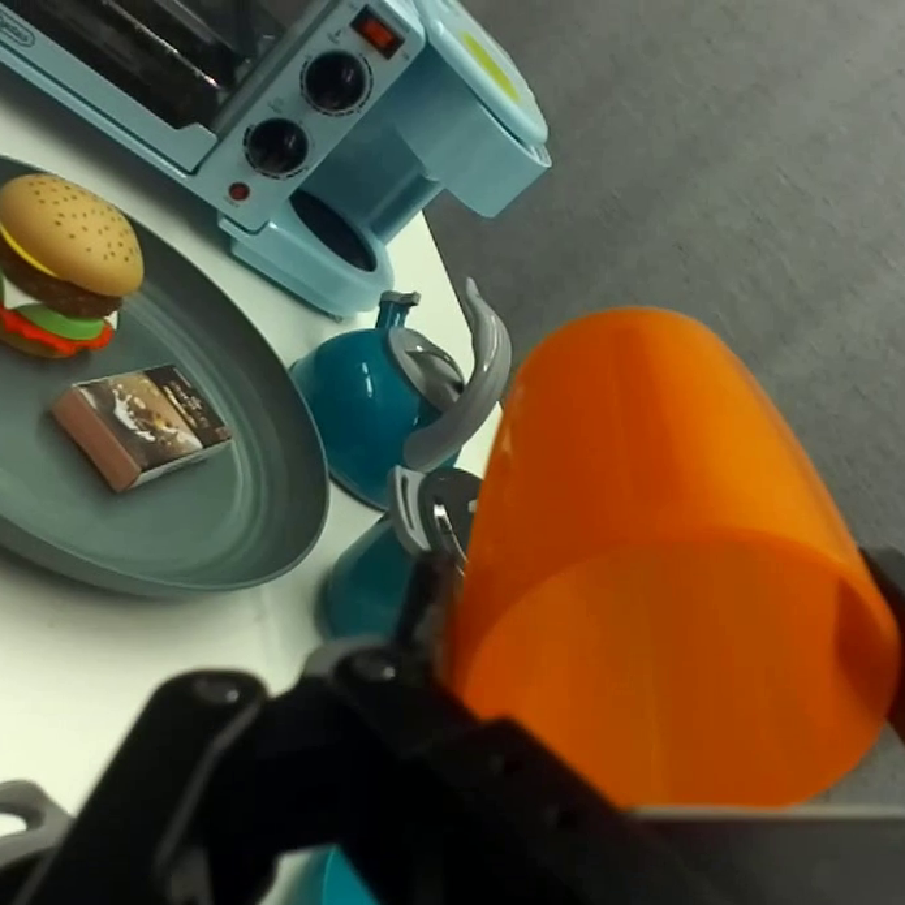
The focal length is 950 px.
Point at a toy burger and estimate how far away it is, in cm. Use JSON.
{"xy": [47, 268], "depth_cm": 40.0}
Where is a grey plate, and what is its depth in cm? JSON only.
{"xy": [202, 535], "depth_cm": 43.5}
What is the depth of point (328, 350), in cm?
59.5
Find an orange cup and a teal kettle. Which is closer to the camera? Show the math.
Orange cup: at (659, 442), depth ≈ 15.8 cm
Teal kettle: at (367, 410), depth ≈ 57.3 cm
Compare the depths: 15.8 < 57.3
Closer: orange cup
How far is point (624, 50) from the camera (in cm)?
143.6
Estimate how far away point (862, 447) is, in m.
1.091
